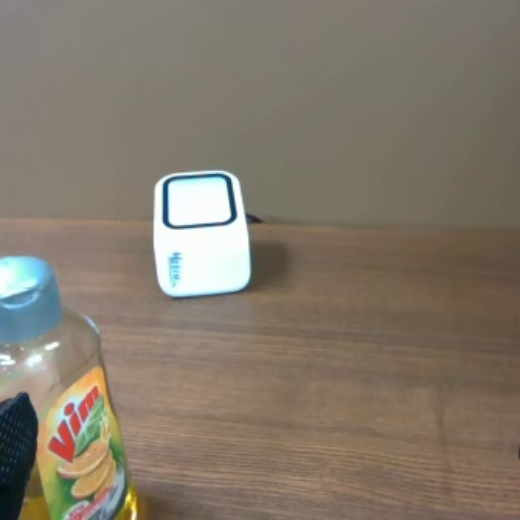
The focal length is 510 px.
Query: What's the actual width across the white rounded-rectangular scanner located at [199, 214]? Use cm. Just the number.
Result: 8.7
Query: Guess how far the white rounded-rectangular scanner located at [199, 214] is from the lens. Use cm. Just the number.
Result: 49.9
